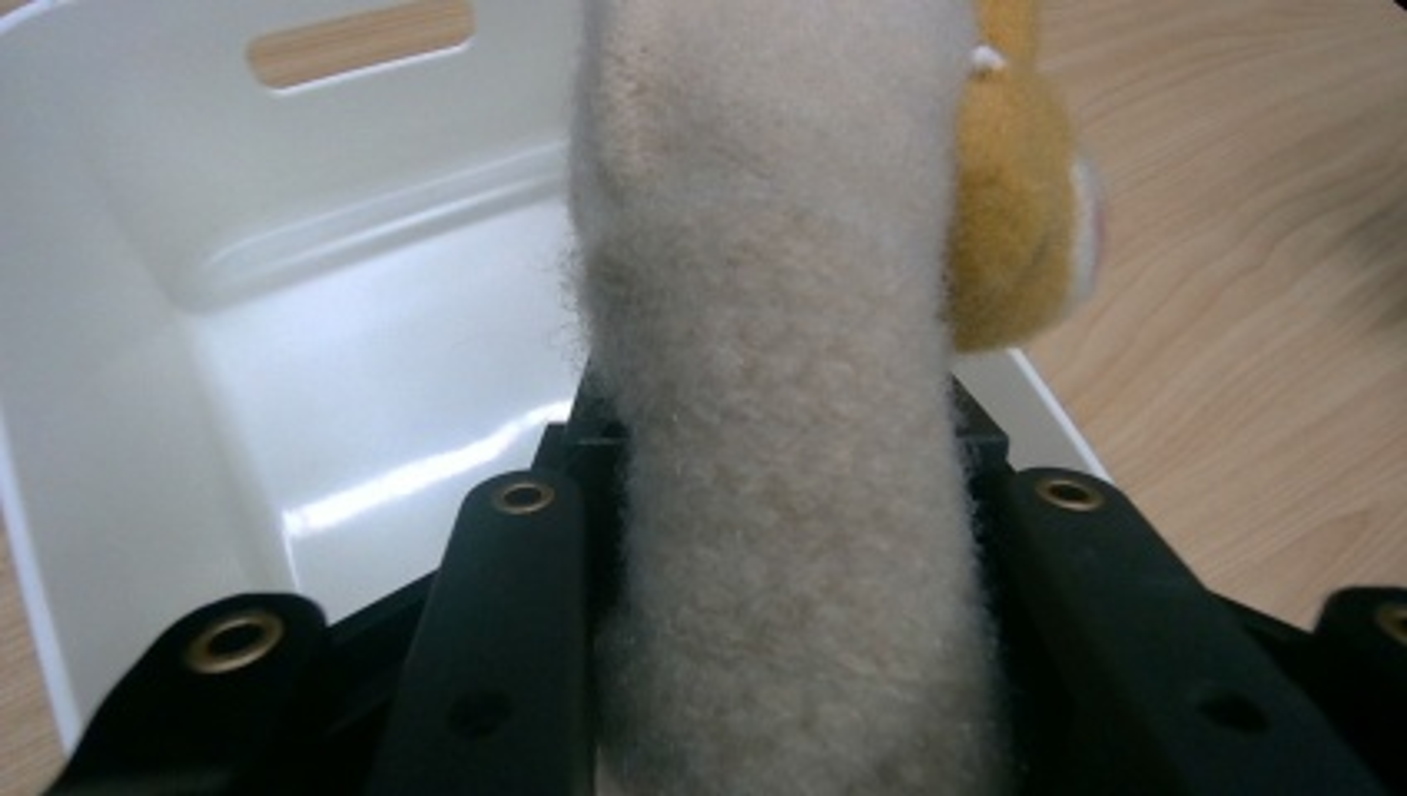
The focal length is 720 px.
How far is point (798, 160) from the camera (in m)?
0.08
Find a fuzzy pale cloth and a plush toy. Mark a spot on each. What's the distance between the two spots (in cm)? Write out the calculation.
Fuzzy pale cloth: pixel (798, 668), depth ≈ 6.3 cm
Plush toy: pixel (1023, 243), depth ≈ 9.2 cm
Difference across the image ≈ 5.5 cm
Depth difference = 9.2 - 6.3 = 2.9 cm
Straight-line distance = √(difference across the image² + depth difference²) = √(5.5² + 2.9²) = 6.2 cm
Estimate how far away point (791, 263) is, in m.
0.07
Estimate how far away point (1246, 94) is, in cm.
42.1
